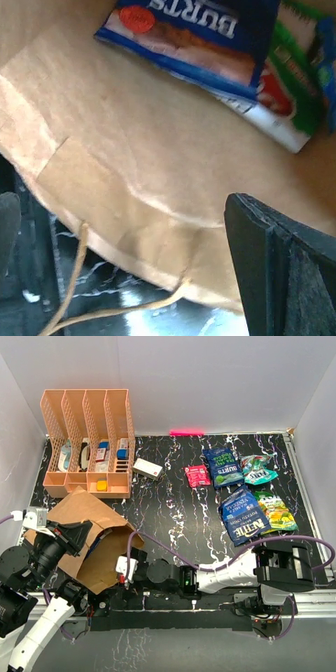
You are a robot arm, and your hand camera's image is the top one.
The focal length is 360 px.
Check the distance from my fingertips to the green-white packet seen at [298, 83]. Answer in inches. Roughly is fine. 9 inches
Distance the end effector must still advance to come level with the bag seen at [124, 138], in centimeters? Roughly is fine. 10 centimeters
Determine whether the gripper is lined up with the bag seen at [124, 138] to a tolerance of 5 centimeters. nope
